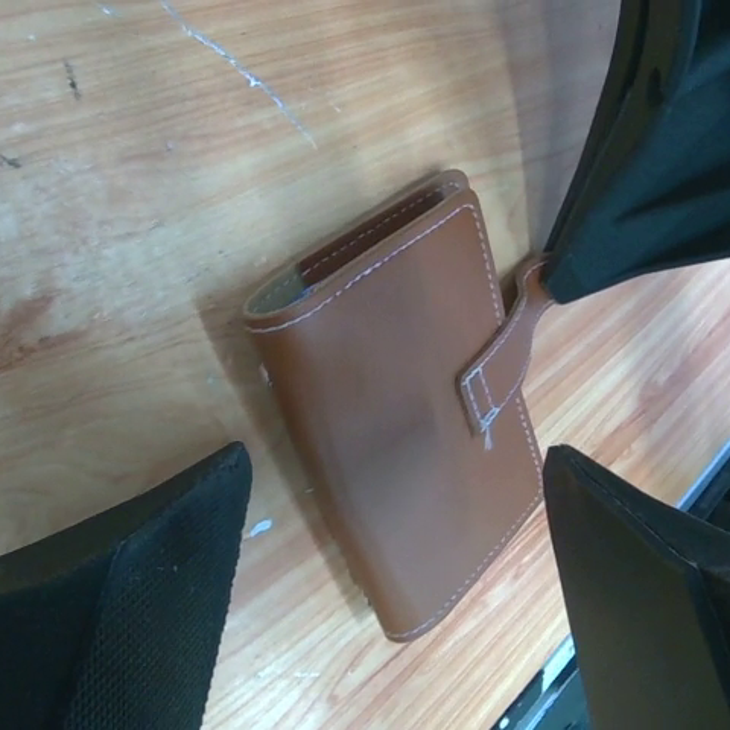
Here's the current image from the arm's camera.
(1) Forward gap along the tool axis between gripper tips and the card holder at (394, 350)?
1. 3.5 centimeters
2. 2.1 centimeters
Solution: 2. 2.1 centimeters
